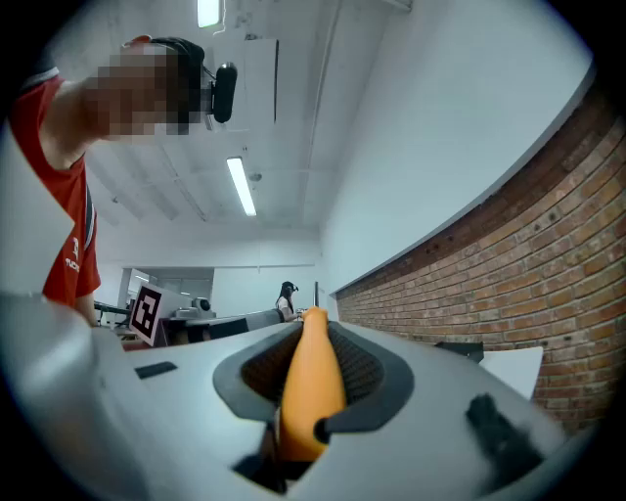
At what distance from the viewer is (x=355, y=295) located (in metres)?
2.081

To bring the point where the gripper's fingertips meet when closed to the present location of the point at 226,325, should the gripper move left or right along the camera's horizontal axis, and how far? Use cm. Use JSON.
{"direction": "left", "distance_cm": 8.0}

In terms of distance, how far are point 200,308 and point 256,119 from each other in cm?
209.0

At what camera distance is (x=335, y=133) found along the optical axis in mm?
1679

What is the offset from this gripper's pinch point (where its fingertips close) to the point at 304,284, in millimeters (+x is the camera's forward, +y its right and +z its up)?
(3050, -196, -685)

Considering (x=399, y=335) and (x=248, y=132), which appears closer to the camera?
(x=399, y=335)

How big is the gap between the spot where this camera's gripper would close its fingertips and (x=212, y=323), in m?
0.096

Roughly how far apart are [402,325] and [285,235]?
9.929 feet

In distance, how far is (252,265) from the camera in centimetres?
312.5

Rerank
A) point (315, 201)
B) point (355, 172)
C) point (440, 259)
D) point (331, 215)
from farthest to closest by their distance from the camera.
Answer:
point (315, 201), point (331, 215), point (355, 172), point (440, 259)

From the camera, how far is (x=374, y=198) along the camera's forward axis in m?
1.288

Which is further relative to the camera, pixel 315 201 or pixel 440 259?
pixel 315 201

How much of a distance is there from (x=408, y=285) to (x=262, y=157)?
2.516 meters

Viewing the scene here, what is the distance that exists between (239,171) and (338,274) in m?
2.149

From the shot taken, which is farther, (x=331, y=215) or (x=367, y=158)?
(x=331, y=215)

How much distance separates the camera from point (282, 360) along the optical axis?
0.072 m

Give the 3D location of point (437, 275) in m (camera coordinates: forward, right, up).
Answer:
(0.793, 0.806, -0.164)

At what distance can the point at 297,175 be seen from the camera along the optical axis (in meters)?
2.367

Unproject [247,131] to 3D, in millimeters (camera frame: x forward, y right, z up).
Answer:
(1612, -909, 1634)

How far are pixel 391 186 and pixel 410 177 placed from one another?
0.675 feet

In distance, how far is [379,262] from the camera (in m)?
1.264

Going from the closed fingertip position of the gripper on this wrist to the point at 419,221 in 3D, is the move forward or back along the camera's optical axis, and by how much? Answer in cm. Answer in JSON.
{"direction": "forward", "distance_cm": 69.1}

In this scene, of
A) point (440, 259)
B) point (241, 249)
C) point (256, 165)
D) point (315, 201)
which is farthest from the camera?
point (241, 249)

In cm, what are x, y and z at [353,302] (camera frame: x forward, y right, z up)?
(213.6, 60.0, -79.9)

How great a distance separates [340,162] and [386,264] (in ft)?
5.401

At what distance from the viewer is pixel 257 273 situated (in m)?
3.084

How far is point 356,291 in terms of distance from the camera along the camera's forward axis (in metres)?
2.034
